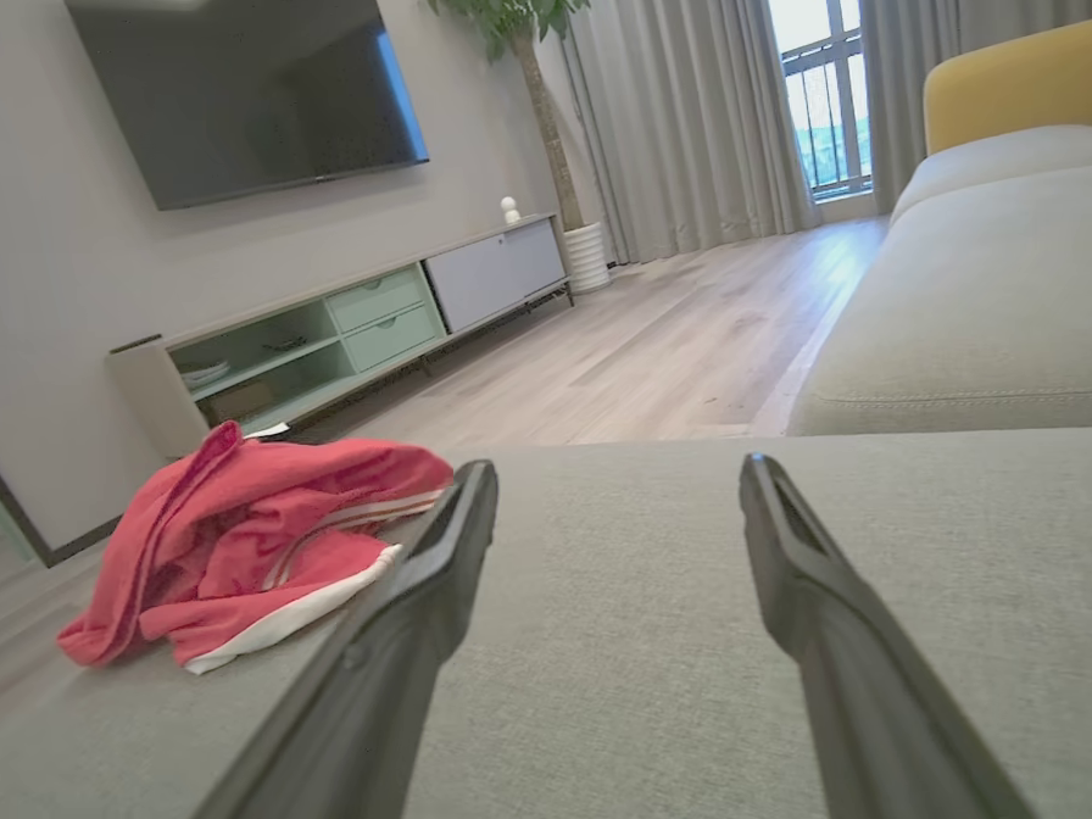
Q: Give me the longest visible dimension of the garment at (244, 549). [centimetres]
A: 24.8 cm
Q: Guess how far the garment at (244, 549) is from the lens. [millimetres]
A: 400 mm
